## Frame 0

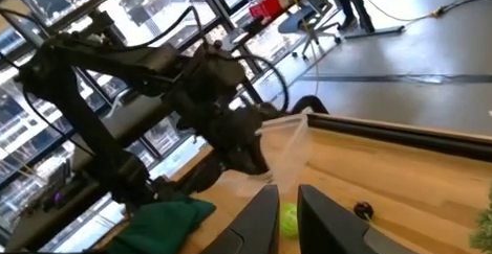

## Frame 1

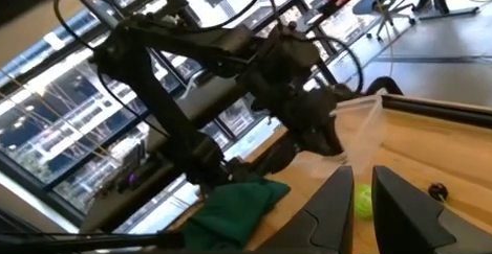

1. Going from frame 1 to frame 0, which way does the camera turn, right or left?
right
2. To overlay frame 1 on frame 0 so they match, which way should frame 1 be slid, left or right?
left
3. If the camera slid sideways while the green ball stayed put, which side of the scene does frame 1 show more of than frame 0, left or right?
left
